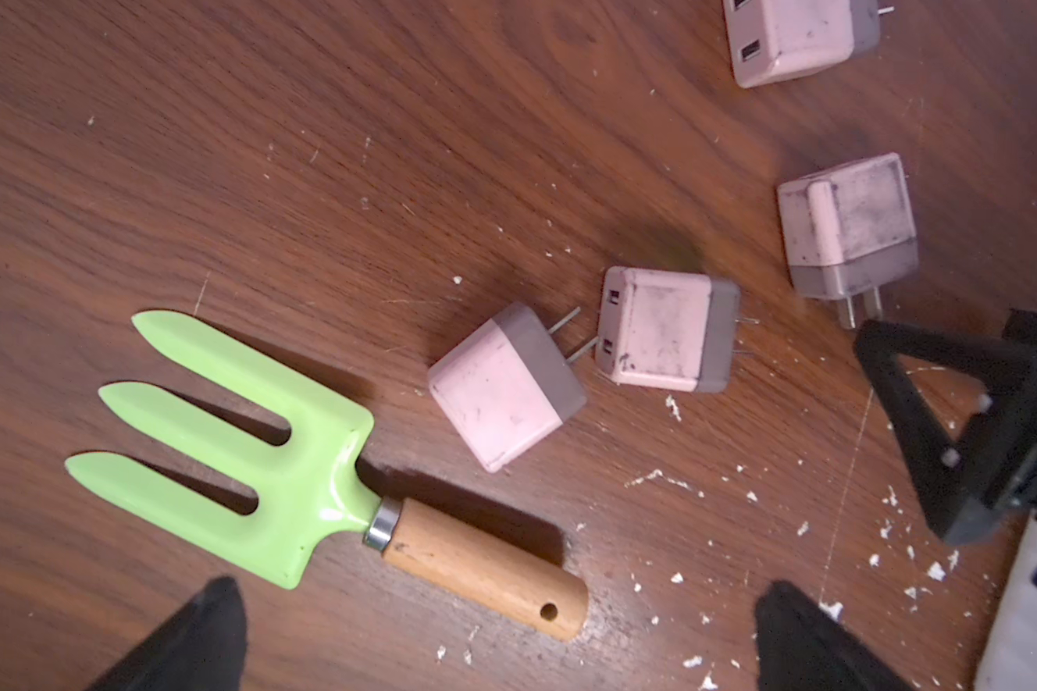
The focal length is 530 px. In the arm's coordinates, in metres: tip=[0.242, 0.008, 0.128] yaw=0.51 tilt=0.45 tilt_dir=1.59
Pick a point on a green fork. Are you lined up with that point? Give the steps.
Green fork: pixel (318, 501)
Where the gripper would land: (428, 394)
Gap right in the picture ≈ -0.040 m
Gap up in the picture ≈ -0.029 m
Picture right, in the arm's axes = (cos(yaw), sin(yaw)) = (cos(0.51), sin(0.51)) = (0.873, 0.488)
Picture up, in the arm's axes = (-sin(yaw), cos(yaw)) = (-0.488, 0.873)
Move = gap right * picture right + gap up * picture up = -0.040 * (0.873, 0.488) + (-0.029) * (-0.488, 0.873) = (-0.021, -0.045) m
Goal = tip + move = (0.242, 0.008) + (-0.021, -0.045) = (0.221, -0.037) m
Distance to move = sqrt((-0.021)^2 + (-0.045)^2) = 0.050 m
Lined up (within 0.02 m)? 0.050 >= 0.02, so no
